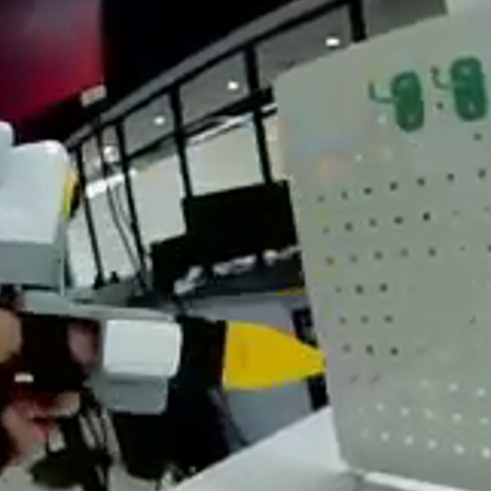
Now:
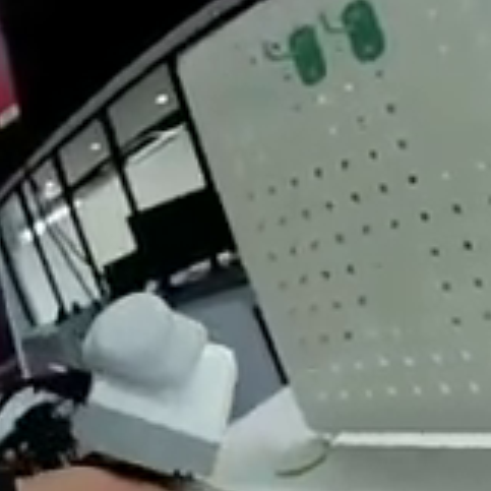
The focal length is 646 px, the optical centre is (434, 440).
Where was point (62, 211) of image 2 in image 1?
[116, 179]
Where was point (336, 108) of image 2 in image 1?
[429, 160]
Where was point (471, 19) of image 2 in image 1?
out of view
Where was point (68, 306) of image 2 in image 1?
[107, 274]
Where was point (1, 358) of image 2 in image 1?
hidden
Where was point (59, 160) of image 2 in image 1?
[122, 127]
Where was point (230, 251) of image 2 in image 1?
[278, 256]
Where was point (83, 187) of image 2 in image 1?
[141, 158]
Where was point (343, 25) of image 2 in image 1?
[450, 81]
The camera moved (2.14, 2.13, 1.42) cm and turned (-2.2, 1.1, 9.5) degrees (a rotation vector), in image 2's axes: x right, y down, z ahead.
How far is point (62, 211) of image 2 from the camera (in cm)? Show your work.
Same point in image 1: (116, 179)
Lens distortion: too large to triangulate
Depth by eye ≈ 491.9 cm
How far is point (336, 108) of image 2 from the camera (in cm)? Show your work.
Same point in image 1: (429, 160)
Lens distortion: too large to triangulate
Depth by eye ≈ 40.1 cm
